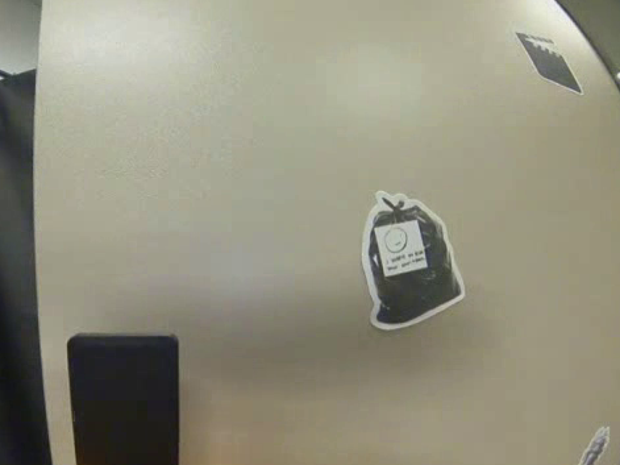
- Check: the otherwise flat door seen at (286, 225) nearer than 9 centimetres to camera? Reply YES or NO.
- NO
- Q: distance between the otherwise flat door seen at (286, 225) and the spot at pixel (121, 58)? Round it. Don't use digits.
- Eleven centimetres
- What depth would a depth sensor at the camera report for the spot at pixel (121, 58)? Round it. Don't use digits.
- Sixteen centimetres
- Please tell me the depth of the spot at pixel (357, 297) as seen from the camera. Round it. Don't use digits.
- Seventeen centimetres
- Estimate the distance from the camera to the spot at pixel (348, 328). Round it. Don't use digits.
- Sixteen centimetres
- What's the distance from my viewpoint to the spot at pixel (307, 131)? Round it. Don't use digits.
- Seventeen centimetres
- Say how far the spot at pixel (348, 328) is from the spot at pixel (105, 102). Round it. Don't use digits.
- Fifteen centimetres
